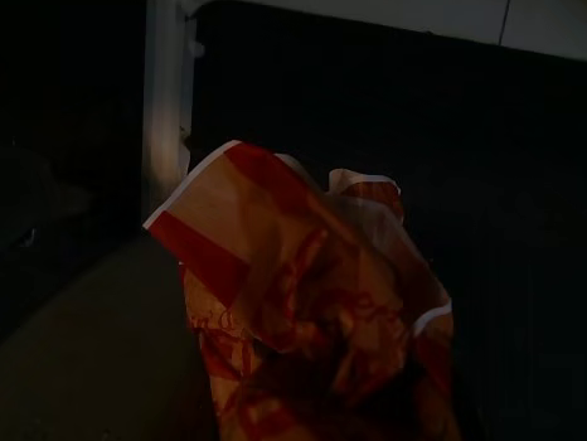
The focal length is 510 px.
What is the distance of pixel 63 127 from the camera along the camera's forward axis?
588 millimetres

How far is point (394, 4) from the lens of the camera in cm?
55.9

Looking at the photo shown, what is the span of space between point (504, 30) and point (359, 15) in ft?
0.53

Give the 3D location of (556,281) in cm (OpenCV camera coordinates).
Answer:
(30.0, 7.0, 57.5)

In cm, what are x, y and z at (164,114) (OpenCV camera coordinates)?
(-14.7, -12.1, 58.1)

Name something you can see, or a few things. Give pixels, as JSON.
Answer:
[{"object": "crumpled red-and-orange wrapper", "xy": [320, 364]}]

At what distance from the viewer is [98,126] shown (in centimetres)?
58.5

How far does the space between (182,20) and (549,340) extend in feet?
1.83

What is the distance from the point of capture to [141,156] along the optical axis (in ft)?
1.92

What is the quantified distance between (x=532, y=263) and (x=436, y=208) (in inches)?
5.00

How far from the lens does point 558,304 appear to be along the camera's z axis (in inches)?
22.75

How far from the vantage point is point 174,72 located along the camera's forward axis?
57.6 cm

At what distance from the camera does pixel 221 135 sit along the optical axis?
0.58 m

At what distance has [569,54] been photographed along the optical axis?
0.56 meters

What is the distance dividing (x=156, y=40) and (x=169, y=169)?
14.5 cm
